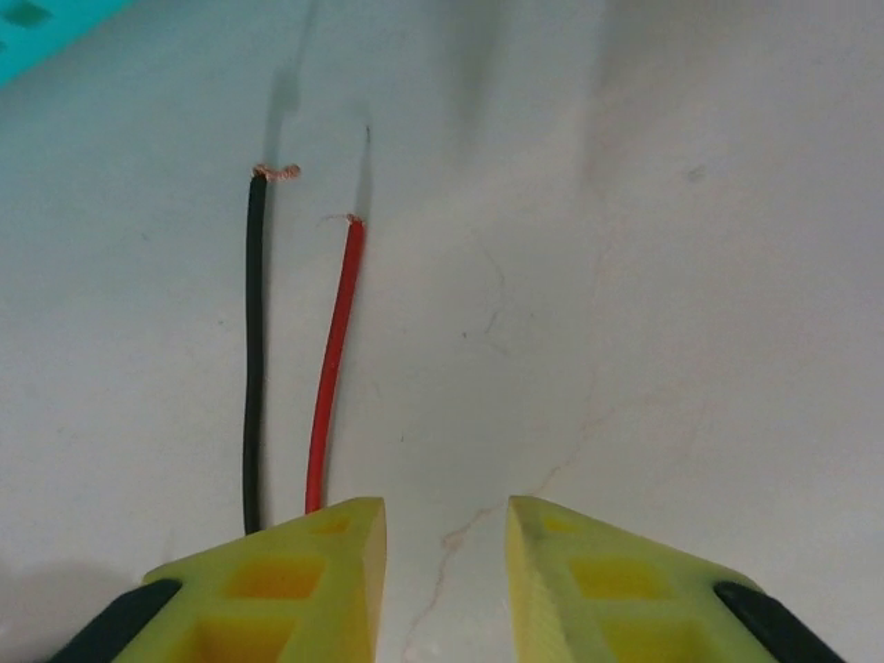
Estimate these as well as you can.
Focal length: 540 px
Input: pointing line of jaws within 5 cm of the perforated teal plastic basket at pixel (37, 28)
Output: No
